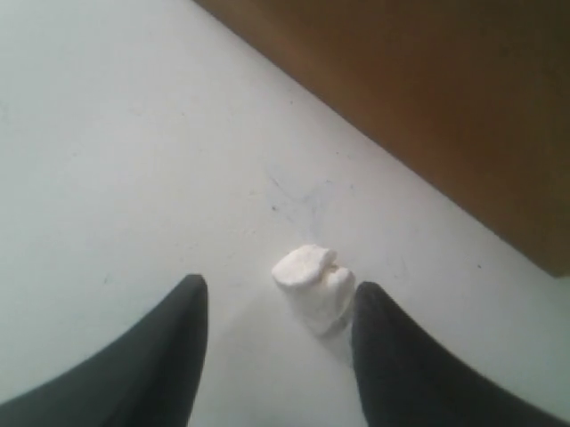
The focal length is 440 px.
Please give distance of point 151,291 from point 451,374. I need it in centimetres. About 10.3 centimetres.
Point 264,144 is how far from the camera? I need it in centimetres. About 17.7 centimetres.
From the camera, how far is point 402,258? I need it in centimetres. About 16.7 centimetres.
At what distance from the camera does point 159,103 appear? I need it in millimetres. About 176 millimetres.
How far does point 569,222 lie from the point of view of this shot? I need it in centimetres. About 16.6 centimetres.
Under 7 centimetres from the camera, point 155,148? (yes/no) No.
